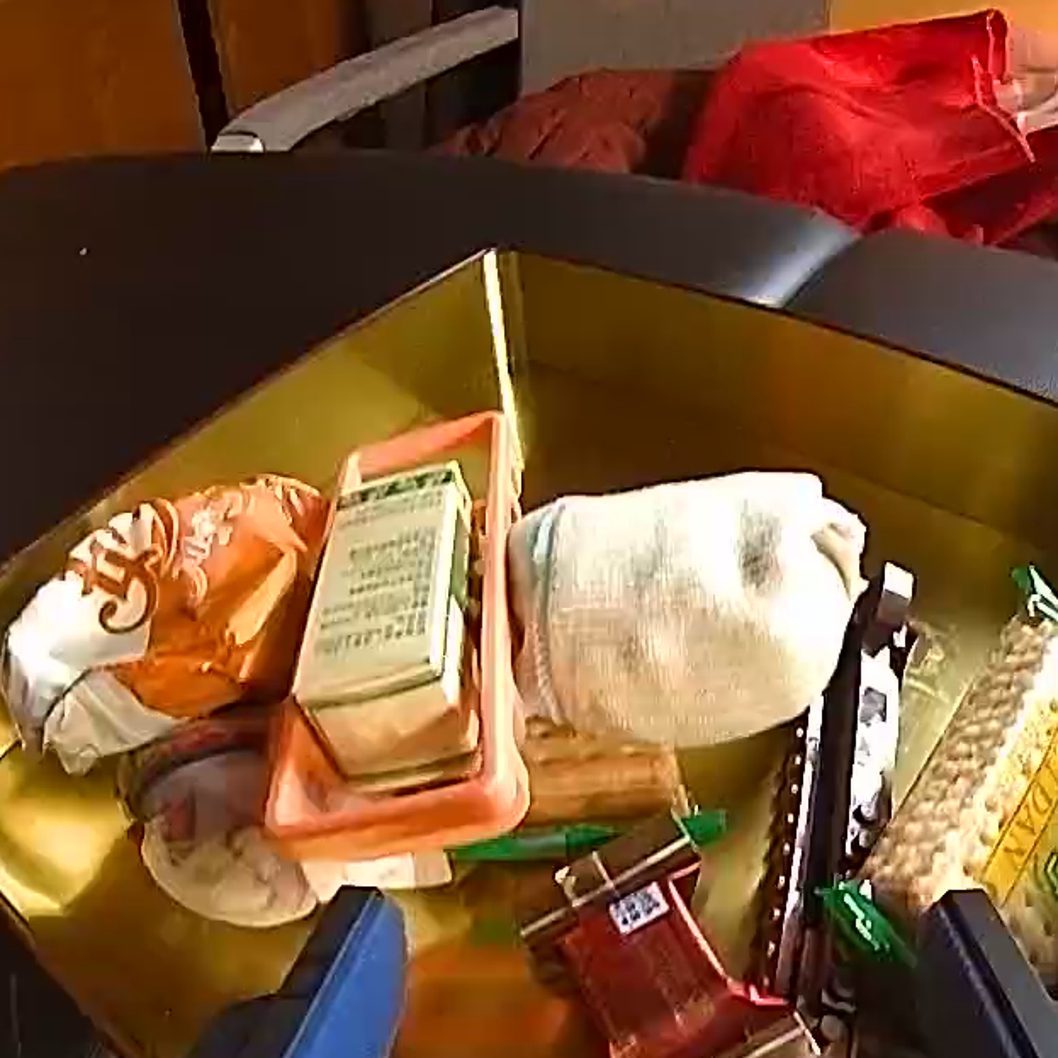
Jaw opening for the cloth near x=675, y=615, in centimetres? Format: JSON
Answer: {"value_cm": 6.7}
Give the depth of the orange snack bag relative to the camera. (Unit: centimetres) Format: JSON
Answer: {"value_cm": 21.0}
How far from the camera would you say the cloth near x=675, y=615 is, in centimetres? Format: JSON
Answer: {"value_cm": 19.9}
